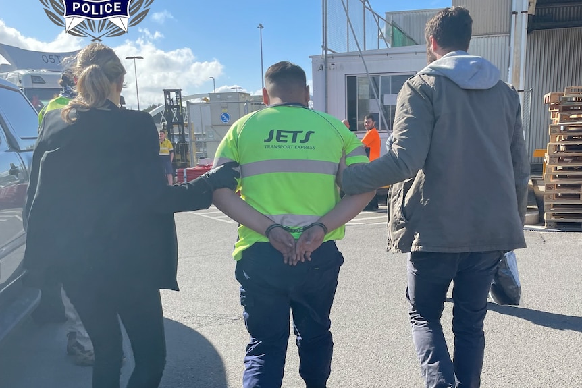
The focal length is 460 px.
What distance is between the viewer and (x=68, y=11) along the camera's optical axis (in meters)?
11.3

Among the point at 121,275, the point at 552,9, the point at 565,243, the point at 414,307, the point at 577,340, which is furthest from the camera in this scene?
the point at 552,9

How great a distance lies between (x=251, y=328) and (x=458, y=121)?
1415 mm

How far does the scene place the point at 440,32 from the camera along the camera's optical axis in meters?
2.39

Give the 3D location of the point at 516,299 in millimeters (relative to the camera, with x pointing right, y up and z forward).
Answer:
(1650, -769, 3355)

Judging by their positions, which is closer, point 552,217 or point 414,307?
point 414,307

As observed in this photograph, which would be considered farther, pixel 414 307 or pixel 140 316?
pixel 414 307

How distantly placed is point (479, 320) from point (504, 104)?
112cm

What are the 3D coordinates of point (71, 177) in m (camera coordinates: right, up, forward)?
(-0.95, 0.07, 1.98)

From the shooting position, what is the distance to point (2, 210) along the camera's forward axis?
2934mm

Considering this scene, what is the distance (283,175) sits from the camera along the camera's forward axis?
2.13 metres

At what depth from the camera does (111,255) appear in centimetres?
204

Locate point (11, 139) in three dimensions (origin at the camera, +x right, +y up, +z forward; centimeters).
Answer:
(-226, 44, 372)

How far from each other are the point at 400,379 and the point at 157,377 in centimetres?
161

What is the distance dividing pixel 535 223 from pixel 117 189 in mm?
7289

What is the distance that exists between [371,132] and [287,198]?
7456 mm

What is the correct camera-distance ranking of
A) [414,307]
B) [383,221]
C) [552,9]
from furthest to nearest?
[552,9] > [383,221] > [414,307]

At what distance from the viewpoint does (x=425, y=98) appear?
226 cm

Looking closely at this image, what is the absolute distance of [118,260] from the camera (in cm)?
204

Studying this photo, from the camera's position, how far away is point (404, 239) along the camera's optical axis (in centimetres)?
242

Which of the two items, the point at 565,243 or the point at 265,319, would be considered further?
the point at 565,243

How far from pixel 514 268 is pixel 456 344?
130 cm

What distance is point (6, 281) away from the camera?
312cm
